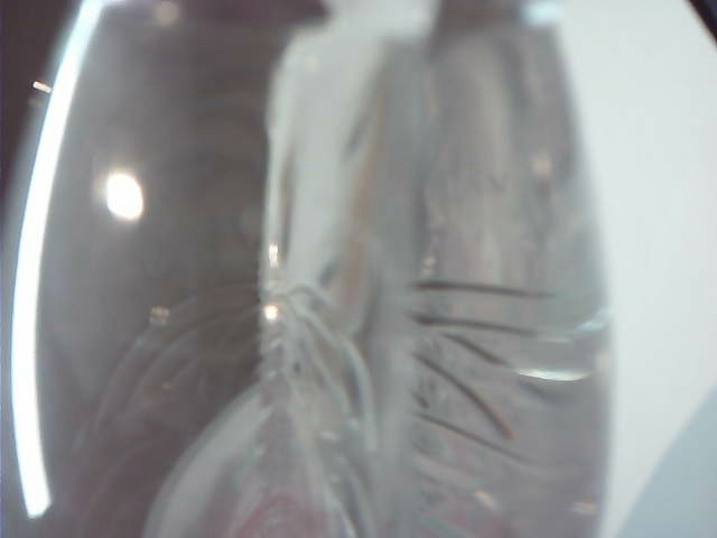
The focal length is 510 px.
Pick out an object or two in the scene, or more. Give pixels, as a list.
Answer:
- clear bottle [336, 337]

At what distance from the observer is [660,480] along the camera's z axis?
18.6 centimetres

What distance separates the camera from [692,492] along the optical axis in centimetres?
17.2

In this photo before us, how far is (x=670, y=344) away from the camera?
178 mm

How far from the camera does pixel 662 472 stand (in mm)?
185

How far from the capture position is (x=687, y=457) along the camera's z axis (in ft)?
0.569
